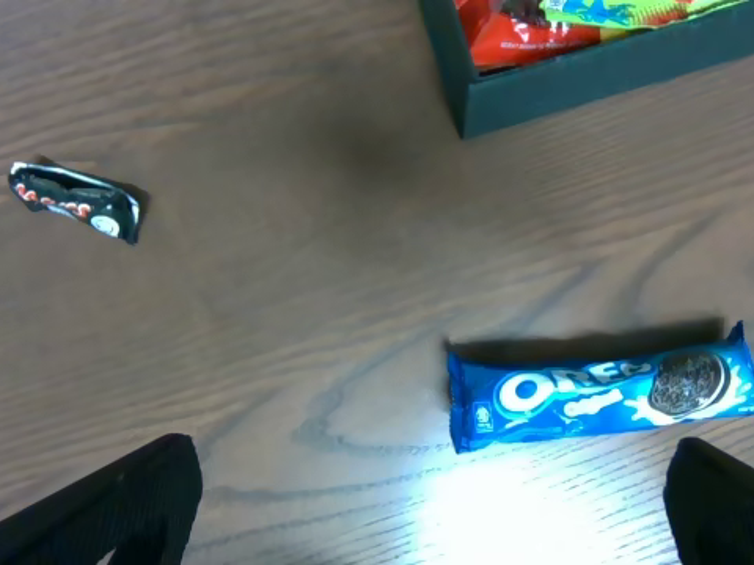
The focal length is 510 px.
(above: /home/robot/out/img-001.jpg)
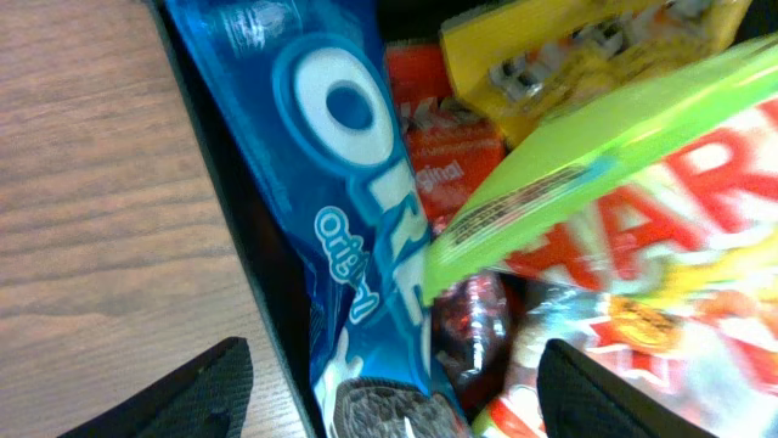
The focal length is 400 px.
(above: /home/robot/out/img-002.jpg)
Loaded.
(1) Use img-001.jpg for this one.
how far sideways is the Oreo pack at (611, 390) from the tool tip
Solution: 9.9cm to the right, approximately.
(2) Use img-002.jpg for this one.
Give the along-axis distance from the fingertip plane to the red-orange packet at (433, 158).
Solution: Something like 7.4cm.
